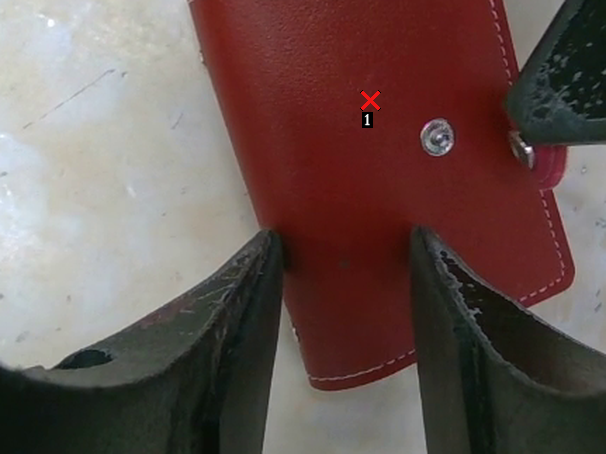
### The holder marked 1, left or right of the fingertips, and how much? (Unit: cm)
0.6 centimeters right.

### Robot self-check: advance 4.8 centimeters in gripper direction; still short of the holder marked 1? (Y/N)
N.

